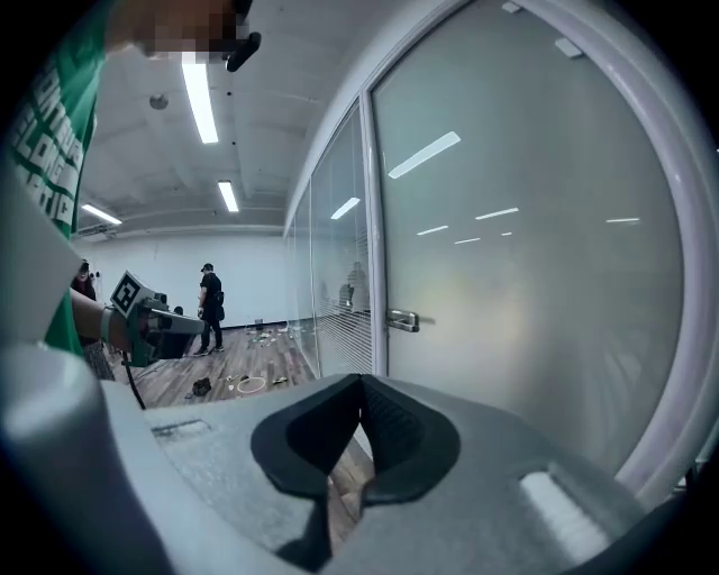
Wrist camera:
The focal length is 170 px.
From the person at (210, 304), how far is the handle at (403, 322)?
137.6 inches
From the point at (293, 183), how far is the point at (345, 288)?
107.2 inches
From the point at (333, 216), how far is the point at (339, 195)?
6.2 inches
From the point at (474, 340), how far is the point at (364, 272)?
22.3 inches
